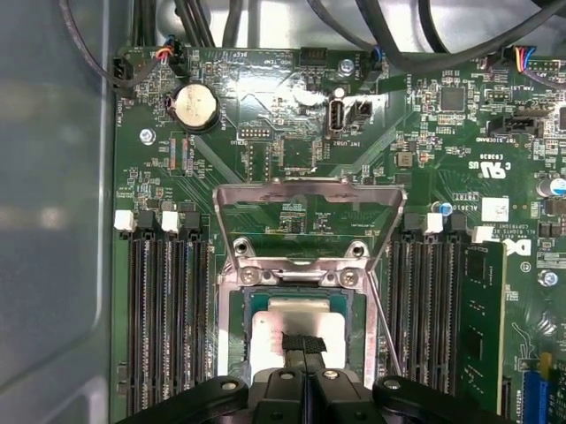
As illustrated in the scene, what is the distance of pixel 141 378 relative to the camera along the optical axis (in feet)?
0.55

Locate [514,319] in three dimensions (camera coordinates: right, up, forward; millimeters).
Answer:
(114, -50, 170)

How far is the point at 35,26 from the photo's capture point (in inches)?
4.67

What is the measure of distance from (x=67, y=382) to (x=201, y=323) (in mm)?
58

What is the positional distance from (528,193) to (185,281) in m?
0.17

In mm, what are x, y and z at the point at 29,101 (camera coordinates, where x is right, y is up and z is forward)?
(-85, 39, 117)

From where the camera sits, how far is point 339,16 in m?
0.18

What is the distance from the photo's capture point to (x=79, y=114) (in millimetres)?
145

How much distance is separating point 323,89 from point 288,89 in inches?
0.66

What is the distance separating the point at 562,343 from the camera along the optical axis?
170mm

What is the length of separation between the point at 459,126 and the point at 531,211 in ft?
0.18

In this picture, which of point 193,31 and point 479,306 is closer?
point 479,306

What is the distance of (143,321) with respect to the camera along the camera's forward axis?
168 millimetres

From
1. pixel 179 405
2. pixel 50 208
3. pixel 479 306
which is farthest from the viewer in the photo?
pixel 479 306

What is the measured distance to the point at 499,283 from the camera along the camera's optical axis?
0.452 feet

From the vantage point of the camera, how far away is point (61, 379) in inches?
5.38

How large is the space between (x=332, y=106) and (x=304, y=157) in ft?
0.09

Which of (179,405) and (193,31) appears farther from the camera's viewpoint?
(193,31)

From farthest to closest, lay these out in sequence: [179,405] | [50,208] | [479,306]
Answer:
[479,306] → [50,208] → [179,405]

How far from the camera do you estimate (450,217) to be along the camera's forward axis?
0.501 feet

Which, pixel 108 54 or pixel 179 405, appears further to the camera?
pixel 108 54

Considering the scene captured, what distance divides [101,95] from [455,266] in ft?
0.60

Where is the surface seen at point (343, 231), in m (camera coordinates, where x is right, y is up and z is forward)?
(0.030, -0.007, 0.170)
